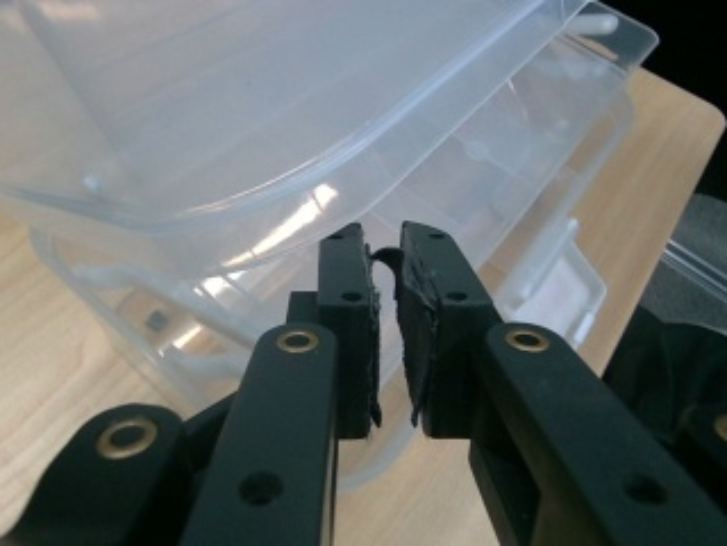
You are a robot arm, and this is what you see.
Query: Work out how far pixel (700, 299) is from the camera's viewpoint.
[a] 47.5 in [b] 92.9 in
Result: a
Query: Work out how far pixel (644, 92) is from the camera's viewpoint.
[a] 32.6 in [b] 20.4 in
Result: b
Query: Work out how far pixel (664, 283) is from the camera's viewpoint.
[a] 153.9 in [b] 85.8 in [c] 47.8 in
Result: c
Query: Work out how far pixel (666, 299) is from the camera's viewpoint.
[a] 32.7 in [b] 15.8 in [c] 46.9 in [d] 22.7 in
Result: c
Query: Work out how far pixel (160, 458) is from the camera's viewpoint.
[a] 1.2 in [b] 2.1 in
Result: b
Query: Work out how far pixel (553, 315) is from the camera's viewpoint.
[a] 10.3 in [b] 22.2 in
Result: a
